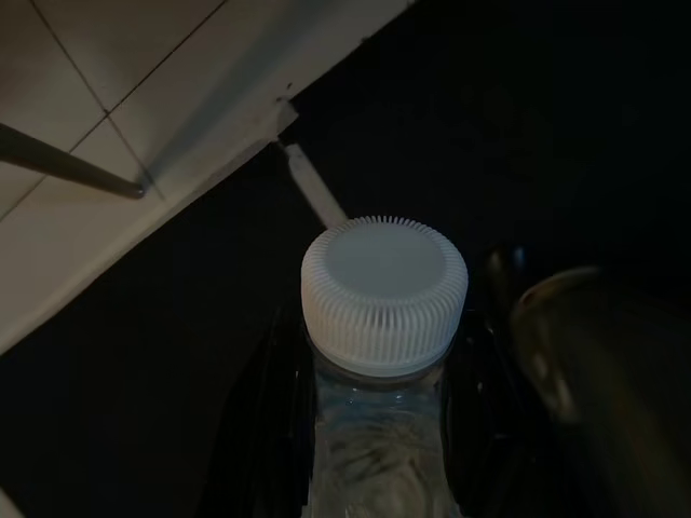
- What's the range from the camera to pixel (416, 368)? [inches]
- 2.9 inches from the camera.
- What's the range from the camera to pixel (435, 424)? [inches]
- It's 3.1 inches away.
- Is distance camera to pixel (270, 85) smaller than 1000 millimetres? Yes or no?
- Yes.
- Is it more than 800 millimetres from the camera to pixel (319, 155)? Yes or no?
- No.
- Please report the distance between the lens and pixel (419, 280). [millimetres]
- About 74 millimetres.
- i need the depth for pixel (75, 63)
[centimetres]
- I'd estimate 64.0 centimetres.
